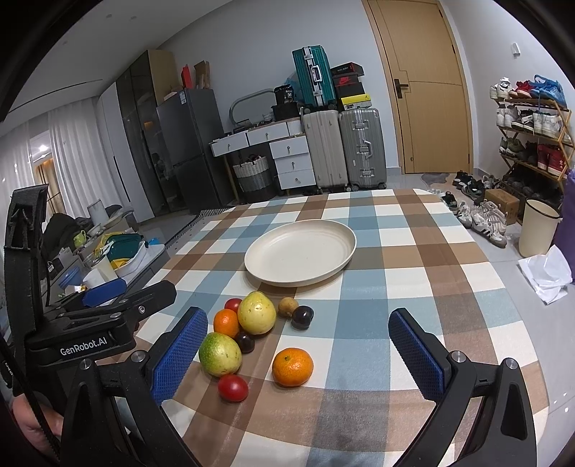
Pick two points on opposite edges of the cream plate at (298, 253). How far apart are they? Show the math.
True size ≈ 19.5 cm
Edge pixels: (246, 269), (355, 238)
Size in the image = √((355 - 246)² + (269 - 238)²) = 113 px
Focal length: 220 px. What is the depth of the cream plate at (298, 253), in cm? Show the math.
Depth = focal length · true size / size in the image = 220 · 19.5 / 113 = 38.0 cm
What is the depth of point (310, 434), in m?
0.149
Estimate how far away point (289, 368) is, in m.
0.188
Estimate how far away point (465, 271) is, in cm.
27.0
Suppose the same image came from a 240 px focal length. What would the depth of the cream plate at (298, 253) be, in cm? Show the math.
Depth = focal length · true size / size in the image = 240 · 19.5 / 113 = 41.4 cm
